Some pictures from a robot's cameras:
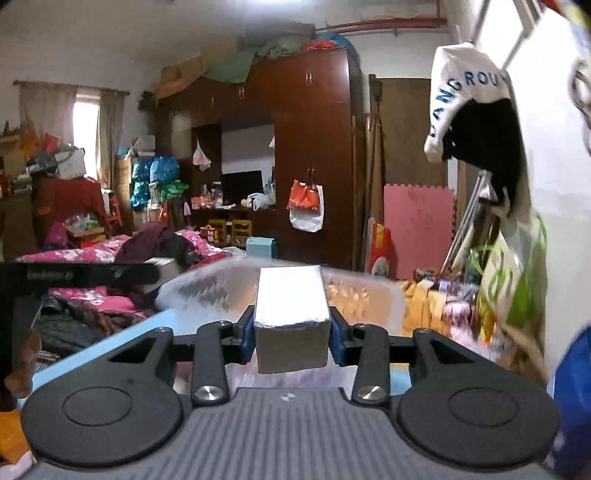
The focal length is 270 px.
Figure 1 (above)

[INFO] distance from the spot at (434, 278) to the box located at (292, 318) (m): 1.60
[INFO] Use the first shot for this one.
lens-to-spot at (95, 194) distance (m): 2.55
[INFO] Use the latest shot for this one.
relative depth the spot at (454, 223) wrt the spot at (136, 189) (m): -0.64
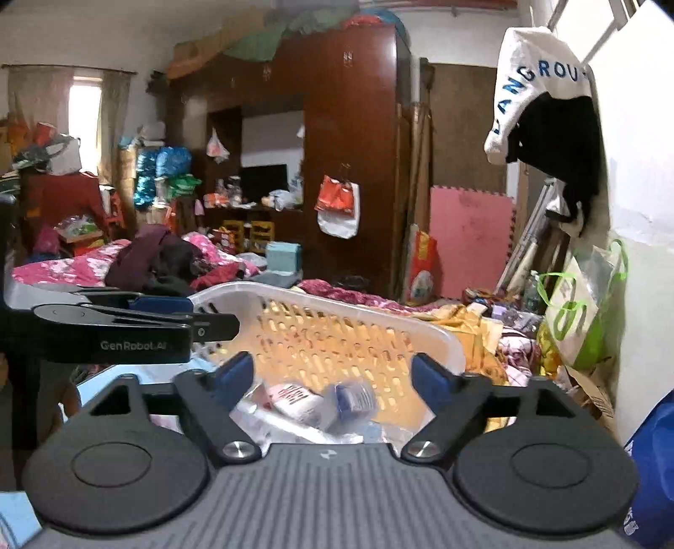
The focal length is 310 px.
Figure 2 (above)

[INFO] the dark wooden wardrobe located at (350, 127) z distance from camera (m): 2.20
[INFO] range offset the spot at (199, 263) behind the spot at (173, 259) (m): 0.18
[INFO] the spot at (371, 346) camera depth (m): 0.33
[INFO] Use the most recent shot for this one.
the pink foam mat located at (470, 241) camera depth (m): 2.44
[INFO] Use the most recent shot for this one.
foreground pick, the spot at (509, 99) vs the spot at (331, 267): spot at (509, 99)
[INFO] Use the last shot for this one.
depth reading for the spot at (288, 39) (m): 2.13
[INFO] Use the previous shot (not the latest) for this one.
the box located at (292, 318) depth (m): 0.11
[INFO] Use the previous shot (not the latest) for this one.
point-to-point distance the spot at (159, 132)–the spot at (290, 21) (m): 2.23
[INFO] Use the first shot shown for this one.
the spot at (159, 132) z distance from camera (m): 3.21
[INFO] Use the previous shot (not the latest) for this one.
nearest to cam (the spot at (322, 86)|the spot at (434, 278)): spot at (434, 278)
